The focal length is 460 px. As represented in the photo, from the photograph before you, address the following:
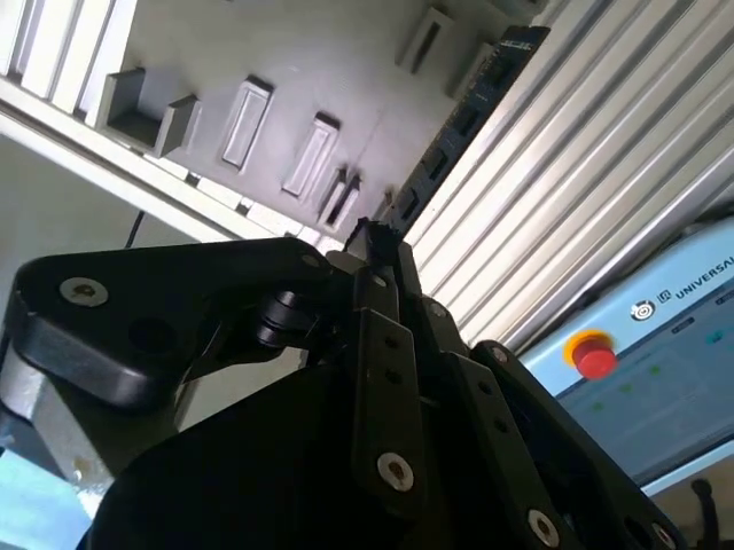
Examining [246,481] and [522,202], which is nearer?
[246,481]

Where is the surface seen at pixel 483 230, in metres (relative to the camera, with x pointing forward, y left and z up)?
(0.340, -0.088, 0.032)

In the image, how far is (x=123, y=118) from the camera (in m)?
0.271

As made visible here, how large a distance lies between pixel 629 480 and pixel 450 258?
0.269 m

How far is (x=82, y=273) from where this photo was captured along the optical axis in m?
0.074

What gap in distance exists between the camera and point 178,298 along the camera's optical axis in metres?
0.080

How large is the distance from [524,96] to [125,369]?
29.8 centimetres

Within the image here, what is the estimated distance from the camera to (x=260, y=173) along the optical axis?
30.7 centimetres

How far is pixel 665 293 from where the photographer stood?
0.330 meters

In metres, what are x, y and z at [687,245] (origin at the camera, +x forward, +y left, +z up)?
(0.315, -0.226, 0.020)

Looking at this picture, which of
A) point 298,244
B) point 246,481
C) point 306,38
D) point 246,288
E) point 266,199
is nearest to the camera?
point 246,481

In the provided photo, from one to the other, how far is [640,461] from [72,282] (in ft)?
1.624

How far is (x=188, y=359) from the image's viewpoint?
70 millimetres

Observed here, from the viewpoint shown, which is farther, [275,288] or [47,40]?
[47,40]

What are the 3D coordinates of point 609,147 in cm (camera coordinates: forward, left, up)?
(31.0, -16.8, 8.8)

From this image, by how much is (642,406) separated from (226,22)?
0.433 m

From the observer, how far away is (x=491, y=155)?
31.3cm

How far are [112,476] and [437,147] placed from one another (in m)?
0.131

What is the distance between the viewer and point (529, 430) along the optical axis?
0.321 feet

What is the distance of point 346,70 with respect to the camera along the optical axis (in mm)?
277

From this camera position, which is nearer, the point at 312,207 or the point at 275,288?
the point at 275,288

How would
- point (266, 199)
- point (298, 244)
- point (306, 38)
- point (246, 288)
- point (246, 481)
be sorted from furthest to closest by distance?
point (266, 199) → point (306, 38) → point (298, 244) → point (246, 288) → point (246, 481)

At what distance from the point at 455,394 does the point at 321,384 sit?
27 mm
